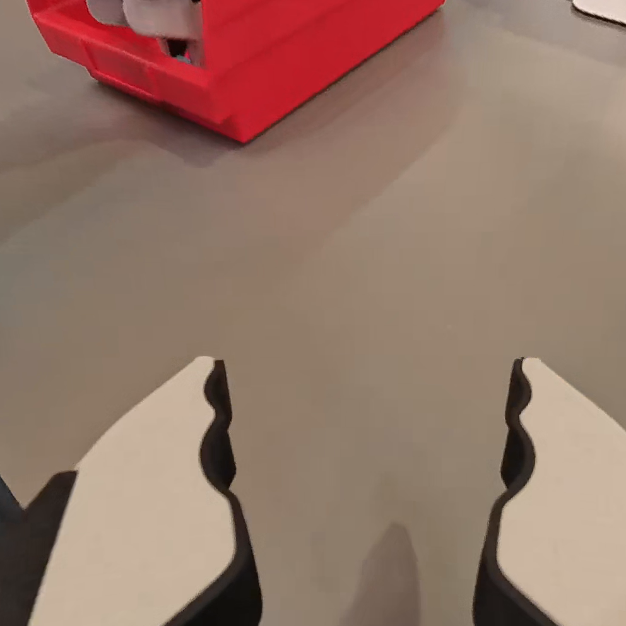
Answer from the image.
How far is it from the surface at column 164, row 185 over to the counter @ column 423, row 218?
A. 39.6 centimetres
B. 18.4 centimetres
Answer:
B
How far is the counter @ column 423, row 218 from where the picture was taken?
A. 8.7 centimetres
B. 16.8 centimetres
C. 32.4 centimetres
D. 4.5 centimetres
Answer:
C
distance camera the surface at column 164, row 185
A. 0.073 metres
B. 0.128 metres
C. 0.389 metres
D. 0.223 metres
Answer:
C
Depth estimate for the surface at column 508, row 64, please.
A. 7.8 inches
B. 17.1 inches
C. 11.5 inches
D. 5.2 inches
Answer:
B
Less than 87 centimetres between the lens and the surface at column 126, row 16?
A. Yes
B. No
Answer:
A
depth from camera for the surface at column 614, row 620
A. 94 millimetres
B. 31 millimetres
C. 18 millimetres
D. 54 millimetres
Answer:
D
